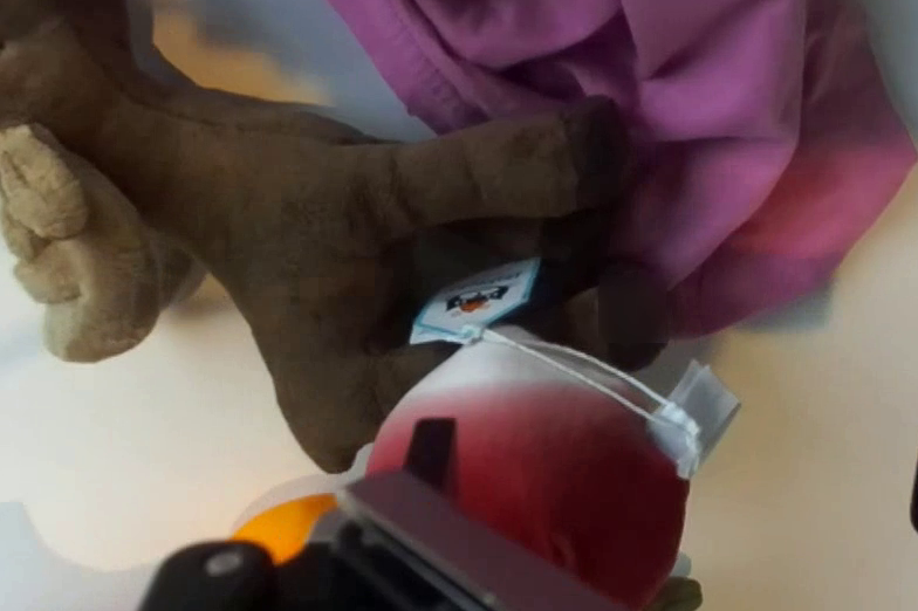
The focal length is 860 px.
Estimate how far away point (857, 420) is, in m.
0.32
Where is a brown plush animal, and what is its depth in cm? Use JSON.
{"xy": [168, 179], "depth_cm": 23.7}
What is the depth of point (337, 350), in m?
0.25
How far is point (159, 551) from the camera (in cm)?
31.2
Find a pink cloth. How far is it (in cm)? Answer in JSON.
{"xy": [668, 6], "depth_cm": 22.7}
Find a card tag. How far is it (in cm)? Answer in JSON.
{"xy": [480, 299], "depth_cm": 25.2}
